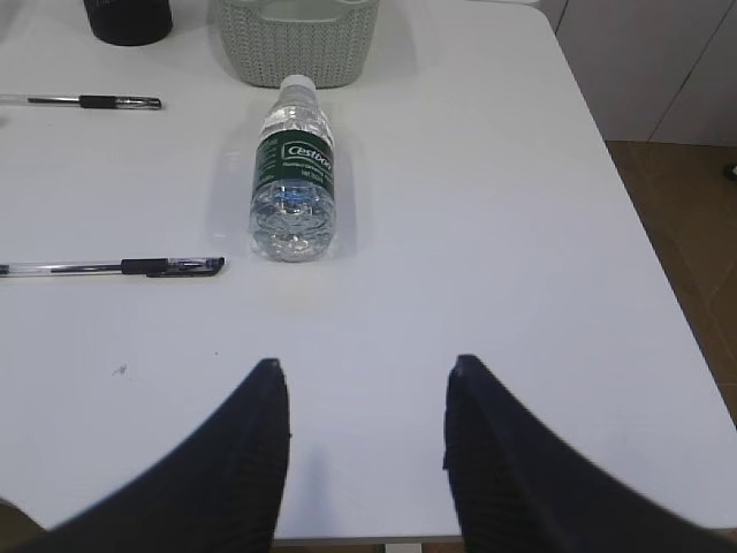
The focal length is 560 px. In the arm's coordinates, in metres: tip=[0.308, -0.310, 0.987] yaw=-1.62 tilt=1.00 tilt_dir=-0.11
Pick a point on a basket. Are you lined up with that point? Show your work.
Basket: pixel (297, 39)
Spot straight below the gripper: (318, 524)
Gap right in the picture ~ -0.032 m
Gap up in the picture ~ 0.383 m
Picture right, in the arm's axes = (cos(yaw), sin(yaw)) = (cos(-1.62), sin(-1.62)) = (-0.049, -0.999)
Picture up, in the arm's axes = (-sin(yaw), cos(yaw)) = (0.999, -0.049)
Move = gap right * picture right + gap up * picture up = -0.032 * (-0.049, -0.999) + 0.383 * (0.999, -0.049) = (0.384, 0.013) m
Target = tip + move = (0.308, -0.310) + (0.384, 0.013) = (0.692, -0.297) m
Distance to move = sqrt(0.384**2 + 0.013**2) = 0.384 m
Lined up (within 0.02 m)? 0.384 >= 0.02, so no
